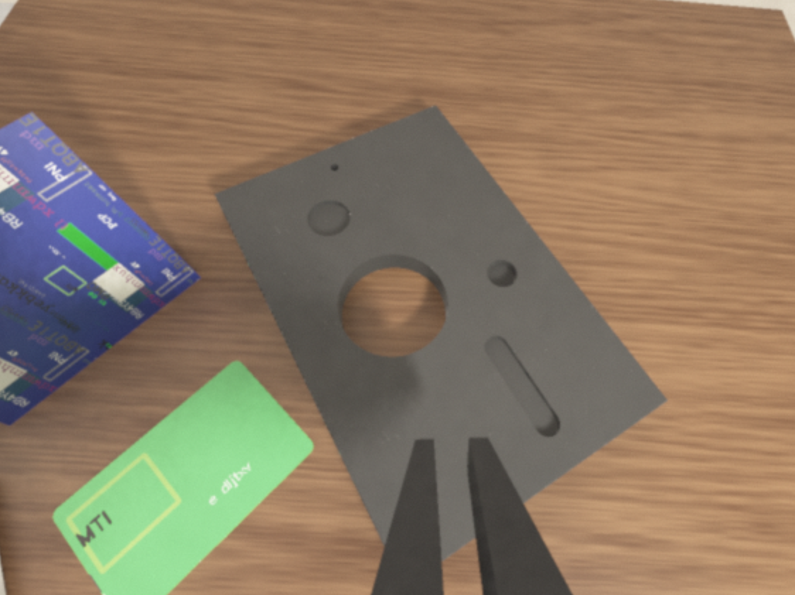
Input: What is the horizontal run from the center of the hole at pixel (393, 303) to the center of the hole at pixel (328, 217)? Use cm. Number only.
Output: 5.5
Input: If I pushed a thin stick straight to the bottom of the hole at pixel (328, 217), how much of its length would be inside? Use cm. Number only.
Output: 0.3
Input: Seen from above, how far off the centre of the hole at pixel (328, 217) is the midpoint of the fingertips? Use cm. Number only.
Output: 12.2
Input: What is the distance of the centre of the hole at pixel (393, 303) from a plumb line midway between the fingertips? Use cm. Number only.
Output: 6.8
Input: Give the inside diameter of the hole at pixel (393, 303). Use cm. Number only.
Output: 5.0
